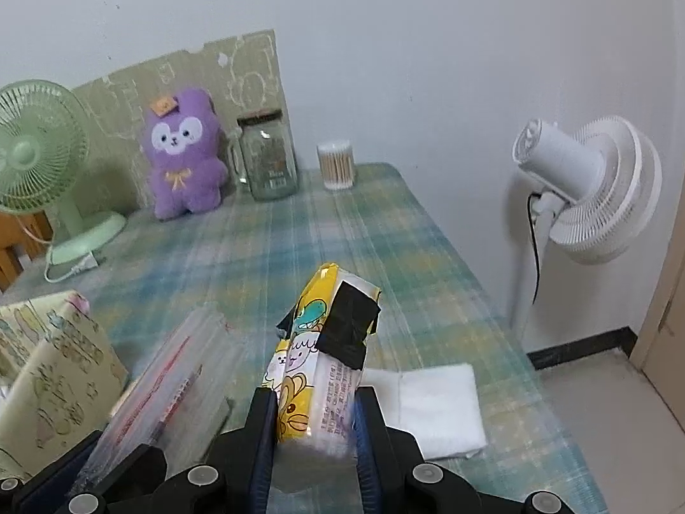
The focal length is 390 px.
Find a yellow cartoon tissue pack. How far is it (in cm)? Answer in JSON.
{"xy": [314, 372], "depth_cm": 11.1}
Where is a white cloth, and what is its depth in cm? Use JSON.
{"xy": [434, 404], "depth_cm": 22.6}
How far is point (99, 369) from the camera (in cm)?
27.8
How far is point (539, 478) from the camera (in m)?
0.19
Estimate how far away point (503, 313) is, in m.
0.94
